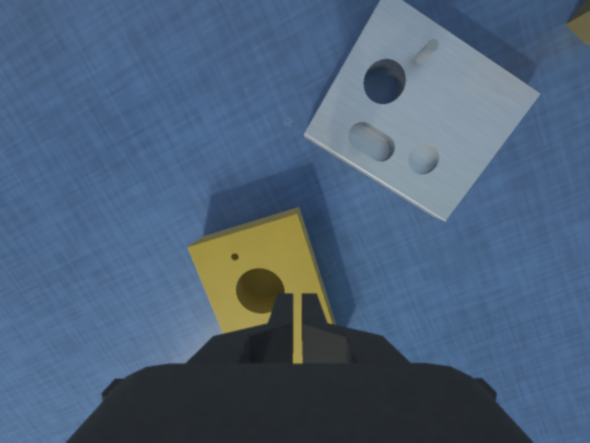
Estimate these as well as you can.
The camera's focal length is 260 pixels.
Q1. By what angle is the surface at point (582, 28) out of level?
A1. 90°

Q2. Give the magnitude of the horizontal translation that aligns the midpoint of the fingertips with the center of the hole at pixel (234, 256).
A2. 4.8 centimeters

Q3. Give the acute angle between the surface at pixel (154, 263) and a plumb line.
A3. 90°

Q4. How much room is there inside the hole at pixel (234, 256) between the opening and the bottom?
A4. 0.4 centimeters

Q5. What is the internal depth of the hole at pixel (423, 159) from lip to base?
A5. 0.6 centimeters

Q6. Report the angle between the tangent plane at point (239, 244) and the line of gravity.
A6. 90°

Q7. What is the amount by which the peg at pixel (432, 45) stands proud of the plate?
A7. 1.7 centimeters

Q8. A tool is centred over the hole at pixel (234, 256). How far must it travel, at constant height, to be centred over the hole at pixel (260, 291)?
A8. 3.2 centimeters

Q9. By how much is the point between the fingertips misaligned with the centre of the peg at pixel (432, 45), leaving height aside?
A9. 15.5 centimeters

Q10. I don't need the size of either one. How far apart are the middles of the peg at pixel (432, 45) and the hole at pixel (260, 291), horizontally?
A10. 18.7 centimeters

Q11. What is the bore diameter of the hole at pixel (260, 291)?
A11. 3.6 centimeters

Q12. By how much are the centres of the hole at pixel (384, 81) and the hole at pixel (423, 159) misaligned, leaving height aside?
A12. 5.6 centimeters

